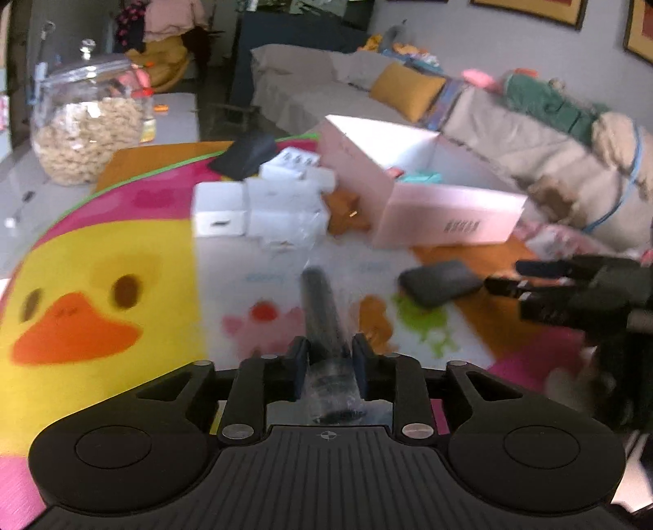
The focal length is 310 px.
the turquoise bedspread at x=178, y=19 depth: can't see any turquoise bedspread
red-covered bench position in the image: no red-covered bench visible
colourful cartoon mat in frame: yes
